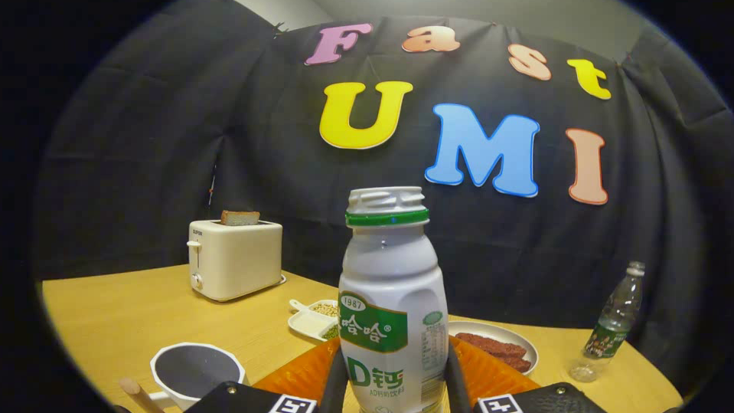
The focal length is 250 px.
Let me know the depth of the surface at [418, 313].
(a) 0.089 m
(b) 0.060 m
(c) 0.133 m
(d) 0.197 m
(a) 0.089 m
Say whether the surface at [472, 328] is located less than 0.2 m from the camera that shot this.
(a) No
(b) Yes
(a) No
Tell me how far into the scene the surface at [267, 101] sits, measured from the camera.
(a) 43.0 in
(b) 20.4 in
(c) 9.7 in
(a) 43.0 in
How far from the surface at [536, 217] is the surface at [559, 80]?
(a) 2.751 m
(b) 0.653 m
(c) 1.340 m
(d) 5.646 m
(b) 0.653 m
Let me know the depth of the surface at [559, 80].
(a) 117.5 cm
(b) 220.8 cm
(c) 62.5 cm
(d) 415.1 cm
(c) 62.5 cm
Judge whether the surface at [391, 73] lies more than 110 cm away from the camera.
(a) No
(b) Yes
(a) No
